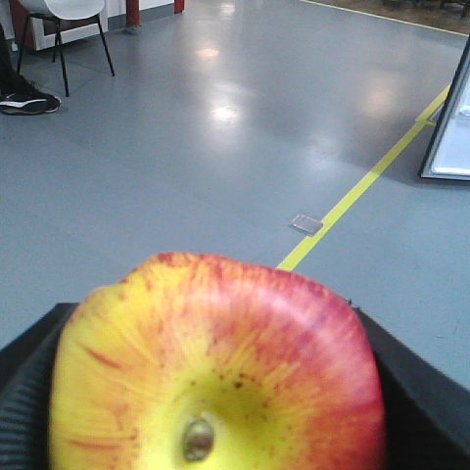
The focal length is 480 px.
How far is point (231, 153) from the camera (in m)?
2.520
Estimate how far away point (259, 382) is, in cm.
8.9
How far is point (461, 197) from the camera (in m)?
2.292
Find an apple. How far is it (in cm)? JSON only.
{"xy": [208, 361], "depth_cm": 8.8}
